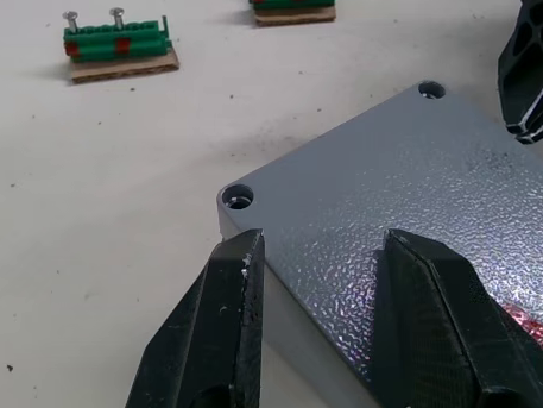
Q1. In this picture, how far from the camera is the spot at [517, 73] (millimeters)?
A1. 146 millimeters

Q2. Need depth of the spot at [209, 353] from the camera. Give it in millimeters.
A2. 63 millimeters

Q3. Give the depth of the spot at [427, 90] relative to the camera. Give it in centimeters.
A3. 13.6 centimeters

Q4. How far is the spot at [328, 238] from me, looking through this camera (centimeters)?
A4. 10.6 centimeters

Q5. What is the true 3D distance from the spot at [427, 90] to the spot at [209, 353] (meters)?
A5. 0.106 meters

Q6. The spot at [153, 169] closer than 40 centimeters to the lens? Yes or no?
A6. yes

